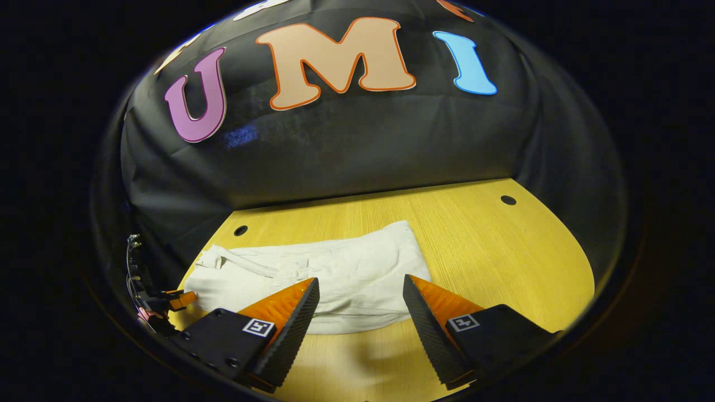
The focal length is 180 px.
For my depth test, please say which of point (x=325, y=126) and point (x=443, y=311) is the farther object. Answer in JSON.
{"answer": "point (x=325, y=126)"}

Looking at this photo, what's the depth of point (x=487, y=310)? Measure in cm. Answer in JSON.
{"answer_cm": 6.6}

From this vantage point, how far off is point (x=452, y=112)? Measure in cm. Answer in JSON.
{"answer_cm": 37.4}

